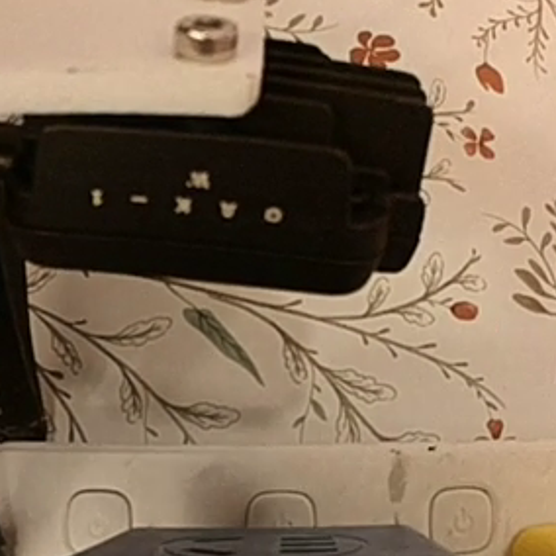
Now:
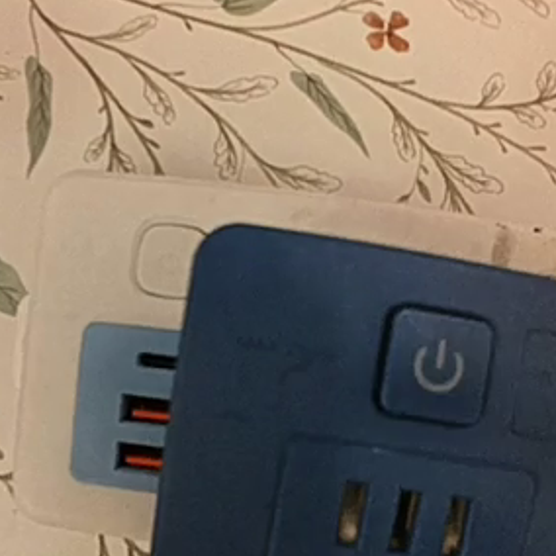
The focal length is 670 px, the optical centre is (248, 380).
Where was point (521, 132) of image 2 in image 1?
[410, 332]
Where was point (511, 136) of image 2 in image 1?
[400, 338]
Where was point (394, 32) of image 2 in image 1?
hidden
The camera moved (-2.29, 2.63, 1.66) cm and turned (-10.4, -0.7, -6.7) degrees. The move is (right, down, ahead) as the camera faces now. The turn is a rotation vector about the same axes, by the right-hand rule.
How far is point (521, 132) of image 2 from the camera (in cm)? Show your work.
Match in image 1: (410, 332)
Lens distortion: too large to triangulate
Estimated depth ≈ 16.2 cm
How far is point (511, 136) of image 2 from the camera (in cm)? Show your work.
Match in image 1: (400, 338)
Lens distortion: too large to triangulate
Estimated depth ≈ 16.2 cm
